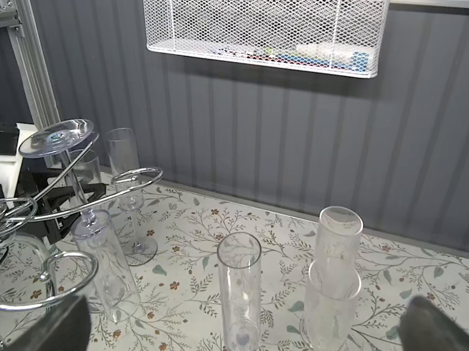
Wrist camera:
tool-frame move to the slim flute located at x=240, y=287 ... 3 millimeters left, 188 millimeters down and 159 millimeters forward
